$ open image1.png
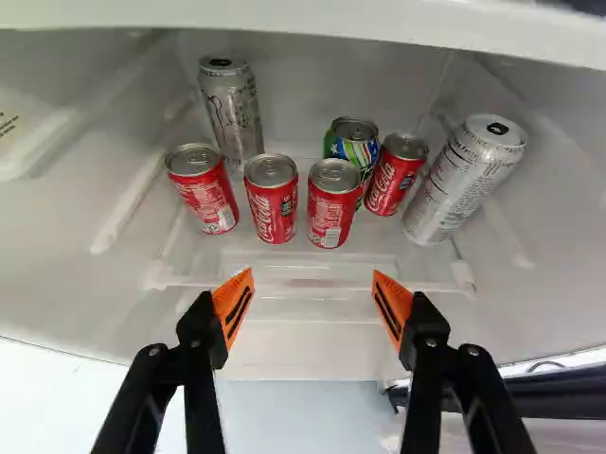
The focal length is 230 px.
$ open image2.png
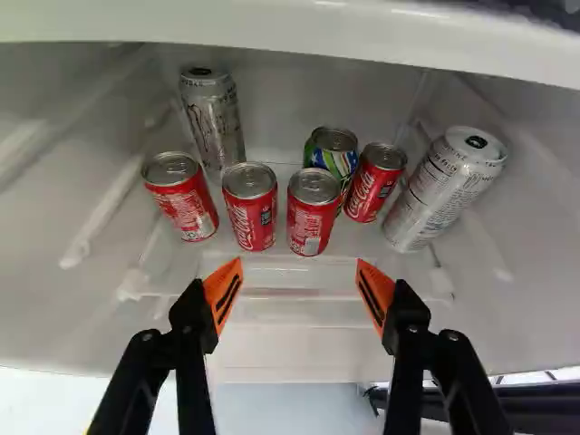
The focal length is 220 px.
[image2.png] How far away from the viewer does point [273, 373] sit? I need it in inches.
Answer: Estimated at 20.0 inches.
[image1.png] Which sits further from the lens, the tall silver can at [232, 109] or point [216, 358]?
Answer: It's the tall silver can at [232, 109].
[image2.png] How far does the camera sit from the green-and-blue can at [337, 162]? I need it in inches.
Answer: Its depth is about 9.6 inches.
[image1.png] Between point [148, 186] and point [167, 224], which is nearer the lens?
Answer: Point [148, 186] is nearer the lens.
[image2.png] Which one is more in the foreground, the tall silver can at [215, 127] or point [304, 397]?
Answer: It's the tall silver can at [215, 127].
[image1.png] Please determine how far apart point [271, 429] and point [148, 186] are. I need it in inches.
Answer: The distance is about 21.4 inches.
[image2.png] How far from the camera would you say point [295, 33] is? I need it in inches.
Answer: About 2.9 inches.
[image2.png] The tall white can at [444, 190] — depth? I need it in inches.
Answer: I'd say 8.1 inches.
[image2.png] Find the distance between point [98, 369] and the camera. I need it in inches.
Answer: About 8.5 inches.
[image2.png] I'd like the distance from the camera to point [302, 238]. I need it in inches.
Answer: Somewhere near 9.9 inches.
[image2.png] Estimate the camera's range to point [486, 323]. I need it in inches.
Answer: Close to 8.8 inches.
